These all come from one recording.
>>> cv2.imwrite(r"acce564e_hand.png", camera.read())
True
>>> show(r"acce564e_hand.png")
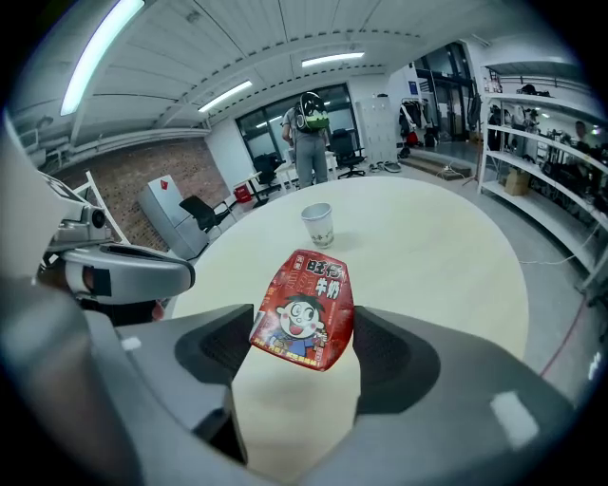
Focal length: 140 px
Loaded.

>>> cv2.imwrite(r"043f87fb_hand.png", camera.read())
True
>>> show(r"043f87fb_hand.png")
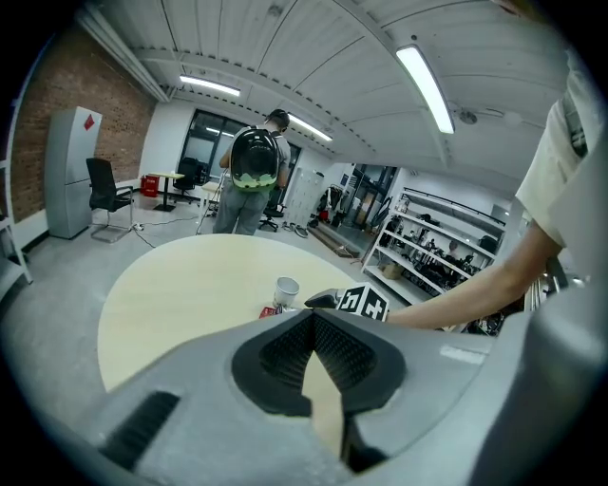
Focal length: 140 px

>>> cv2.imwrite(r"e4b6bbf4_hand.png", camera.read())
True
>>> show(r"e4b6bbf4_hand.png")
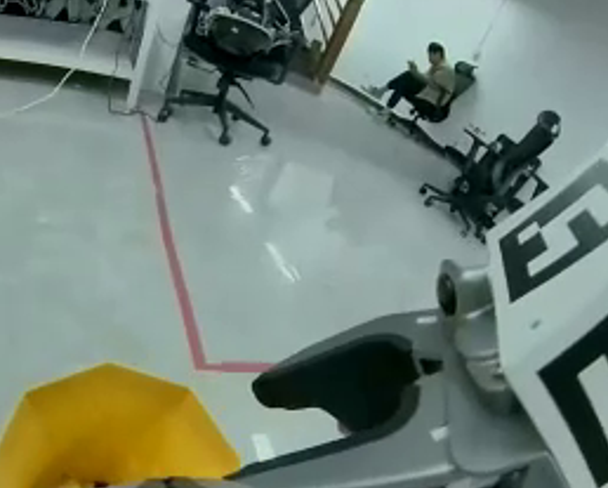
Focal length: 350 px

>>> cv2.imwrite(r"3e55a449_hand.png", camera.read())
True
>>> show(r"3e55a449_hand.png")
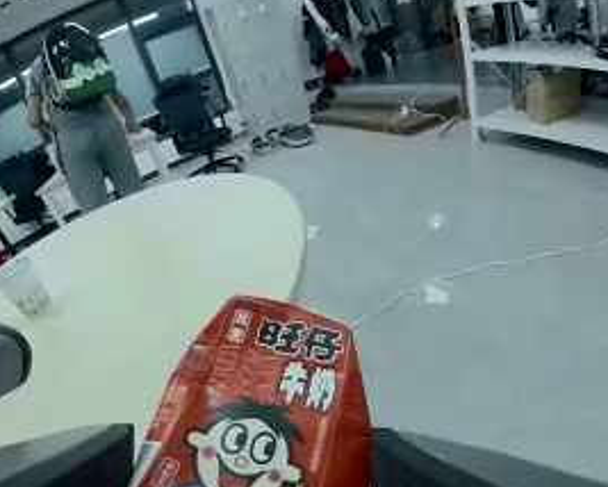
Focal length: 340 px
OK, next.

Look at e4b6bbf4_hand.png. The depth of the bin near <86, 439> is 0.33 m.
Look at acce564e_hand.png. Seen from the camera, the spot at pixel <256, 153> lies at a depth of 4.40 m.
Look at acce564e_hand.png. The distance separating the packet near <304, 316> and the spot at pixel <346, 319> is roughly 0.03 m.
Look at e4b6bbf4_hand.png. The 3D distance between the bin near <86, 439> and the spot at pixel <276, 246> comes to 1.01 m.
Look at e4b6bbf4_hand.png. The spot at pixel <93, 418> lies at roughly 0.32 m from the camera.
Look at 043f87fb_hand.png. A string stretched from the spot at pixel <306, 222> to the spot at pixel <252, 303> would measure 5.09 m.
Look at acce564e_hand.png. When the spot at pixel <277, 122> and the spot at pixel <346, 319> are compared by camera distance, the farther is the spot at pixel <277, 122>.
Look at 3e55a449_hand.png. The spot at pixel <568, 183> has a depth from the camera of 1.78 m.
